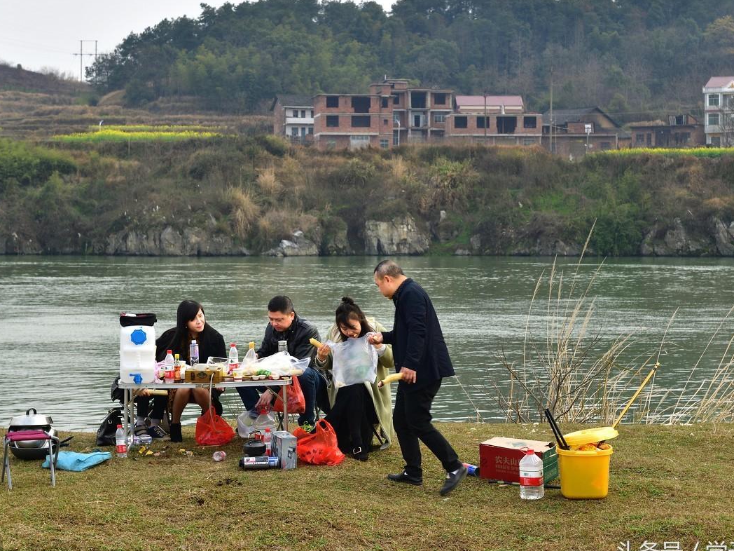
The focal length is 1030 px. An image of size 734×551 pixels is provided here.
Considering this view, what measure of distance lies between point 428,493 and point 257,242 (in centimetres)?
4910

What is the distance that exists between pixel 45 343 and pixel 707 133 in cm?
6576

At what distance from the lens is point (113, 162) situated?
205 ft

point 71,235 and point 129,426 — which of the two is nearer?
point 129,426

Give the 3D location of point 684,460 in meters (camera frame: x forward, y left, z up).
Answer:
(7.18, -2.22, -1.29)

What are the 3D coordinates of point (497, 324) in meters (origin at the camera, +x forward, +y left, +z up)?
(23.08, -2.94, -1.11)

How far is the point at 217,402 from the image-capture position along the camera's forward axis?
800cm

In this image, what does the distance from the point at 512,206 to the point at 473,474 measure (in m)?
51.8

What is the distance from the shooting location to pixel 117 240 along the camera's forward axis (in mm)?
56172

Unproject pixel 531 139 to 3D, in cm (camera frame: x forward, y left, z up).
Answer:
(7123, -1139, 940)

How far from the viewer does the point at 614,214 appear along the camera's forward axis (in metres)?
54.5

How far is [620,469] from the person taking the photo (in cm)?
685

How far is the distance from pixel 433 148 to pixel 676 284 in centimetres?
3137

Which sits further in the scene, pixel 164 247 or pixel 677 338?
pixel 164 247

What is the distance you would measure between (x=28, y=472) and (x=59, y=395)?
7.69 metres

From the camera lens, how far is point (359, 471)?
6.80m

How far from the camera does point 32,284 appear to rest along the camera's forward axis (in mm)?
35064

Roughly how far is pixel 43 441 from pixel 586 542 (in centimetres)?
380

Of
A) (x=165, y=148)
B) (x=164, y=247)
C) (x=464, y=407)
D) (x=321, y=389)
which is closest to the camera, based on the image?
(x=321, y=389)

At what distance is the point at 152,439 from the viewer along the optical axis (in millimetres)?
7611

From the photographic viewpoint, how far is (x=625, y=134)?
75.0 m

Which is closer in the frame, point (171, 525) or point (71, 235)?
point (171, 525)

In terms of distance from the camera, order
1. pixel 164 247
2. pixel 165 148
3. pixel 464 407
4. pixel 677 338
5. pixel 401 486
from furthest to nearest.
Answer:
1. pixel 165 148
2. pixel 164 247
3. pixel 677 338
4. pixel 464 407
5. pixel 401 486
